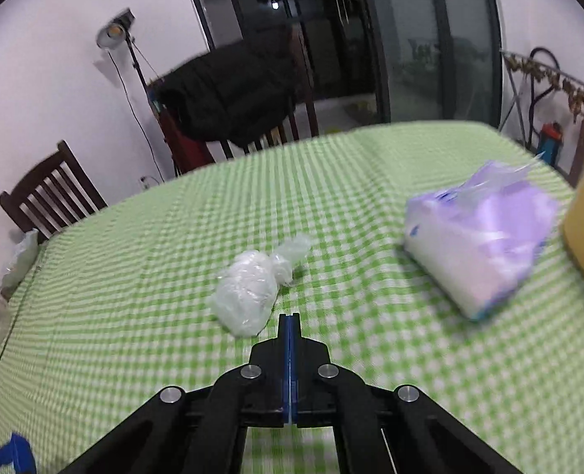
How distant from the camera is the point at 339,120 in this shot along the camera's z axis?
255.6 cm

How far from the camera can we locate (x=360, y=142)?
1.340ft

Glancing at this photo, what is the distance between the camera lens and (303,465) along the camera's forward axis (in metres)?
0.11

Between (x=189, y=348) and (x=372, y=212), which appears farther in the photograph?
(x=372, y=212)

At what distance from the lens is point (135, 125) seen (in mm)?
1350

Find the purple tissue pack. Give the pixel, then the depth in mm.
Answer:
[478,250], 142 mm

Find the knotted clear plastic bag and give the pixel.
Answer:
(250, 292)

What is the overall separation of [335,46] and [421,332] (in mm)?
3608

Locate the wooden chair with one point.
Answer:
[54, 192]

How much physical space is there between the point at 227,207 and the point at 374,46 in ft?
5.97

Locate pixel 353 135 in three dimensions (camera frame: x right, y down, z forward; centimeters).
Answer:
(11.2, -18.7, 43.7)

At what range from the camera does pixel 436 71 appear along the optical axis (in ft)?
4.92

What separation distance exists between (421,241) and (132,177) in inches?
63.36

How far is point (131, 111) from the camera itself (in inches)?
50.69

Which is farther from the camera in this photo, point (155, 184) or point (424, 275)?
point (155, 184)

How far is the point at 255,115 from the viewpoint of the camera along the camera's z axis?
78.0 cm

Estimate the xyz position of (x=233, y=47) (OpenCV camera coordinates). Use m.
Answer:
(-0.195, -0.663, 0.696)

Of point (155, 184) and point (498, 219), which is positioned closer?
point (498, 219)

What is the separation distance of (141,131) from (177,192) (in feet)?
4.60

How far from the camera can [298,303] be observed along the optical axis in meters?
0.21
